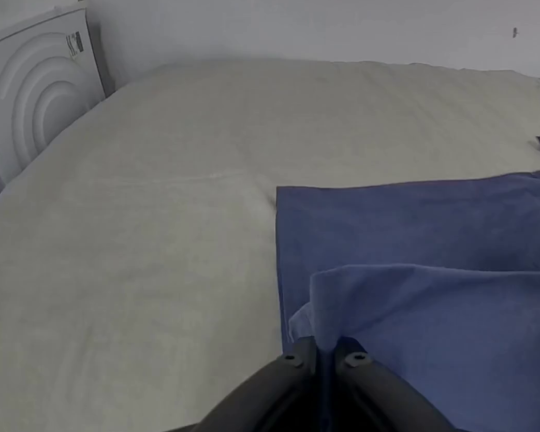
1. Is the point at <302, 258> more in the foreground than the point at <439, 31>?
yes
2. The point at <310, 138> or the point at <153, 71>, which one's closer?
point at <310, 138>
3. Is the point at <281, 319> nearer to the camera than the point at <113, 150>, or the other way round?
point at <281, 319>
